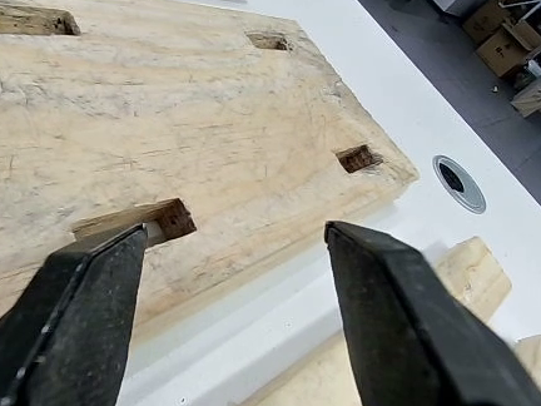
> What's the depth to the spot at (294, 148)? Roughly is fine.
178 mm
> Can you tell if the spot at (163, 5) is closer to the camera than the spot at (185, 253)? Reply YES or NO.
NO
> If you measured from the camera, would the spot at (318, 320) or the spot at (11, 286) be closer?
the spot at (11, 286)
